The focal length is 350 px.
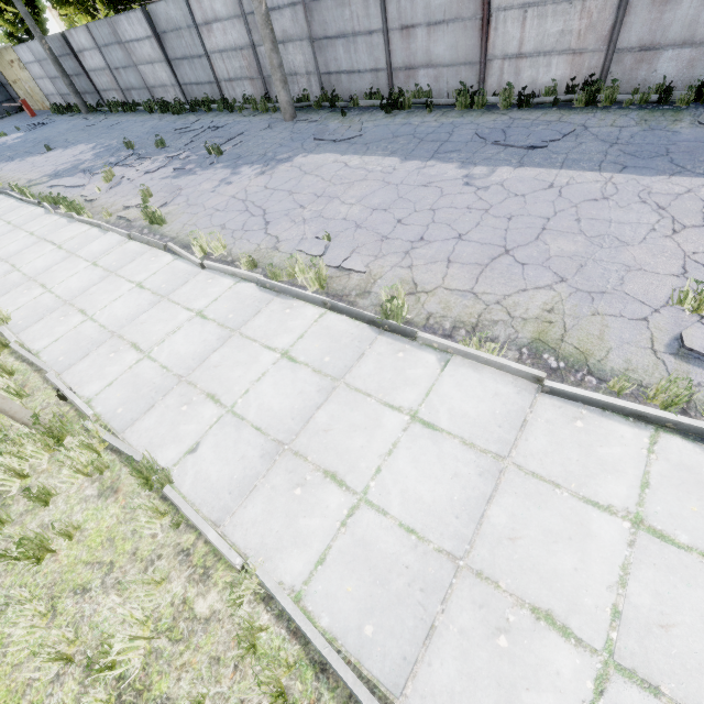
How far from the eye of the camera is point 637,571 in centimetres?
260

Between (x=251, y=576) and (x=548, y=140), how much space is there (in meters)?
9.57

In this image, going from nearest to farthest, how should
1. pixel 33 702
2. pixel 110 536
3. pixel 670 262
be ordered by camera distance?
pixel 33 702 → pixel 110 536 → pixel 670 262

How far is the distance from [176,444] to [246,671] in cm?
235

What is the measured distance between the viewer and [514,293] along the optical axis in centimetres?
479

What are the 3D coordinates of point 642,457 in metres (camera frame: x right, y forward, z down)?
(2.58, 3.13, 0.93)

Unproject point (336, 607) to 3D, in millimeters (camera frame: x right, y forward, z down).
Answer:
(-127, 2799, 2034)

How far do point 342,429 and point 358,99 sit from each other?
1271 centimetres

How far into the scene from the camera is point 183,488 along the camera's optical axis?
146 inches

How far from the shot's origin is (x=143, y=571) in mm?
3248

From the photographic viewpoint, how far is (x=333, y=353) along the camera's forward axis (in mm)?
4645

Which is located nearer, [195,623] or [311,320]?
[195,623]

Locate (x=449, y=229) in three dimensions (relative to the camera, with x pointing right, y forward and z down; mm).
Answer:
(1692, 6117, -2131)

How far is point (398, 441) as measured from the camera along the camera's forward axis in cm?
365

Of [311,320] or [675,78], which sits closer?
[311,320]

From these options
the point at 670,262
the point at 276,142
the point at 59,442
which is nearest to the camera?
the point at 59,442

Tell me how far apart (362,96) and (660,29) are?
8185 mm

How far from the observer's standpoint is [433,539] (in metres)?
2.99

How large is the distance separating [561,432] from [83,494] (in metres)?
5.10

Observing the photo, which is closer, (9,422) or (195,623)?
(195,623)

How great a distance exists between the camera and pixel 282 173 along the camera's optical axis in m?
9.36

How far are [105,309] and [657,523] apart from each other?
319 inches

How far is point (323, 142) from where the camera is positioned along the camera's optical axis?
10.4 metres
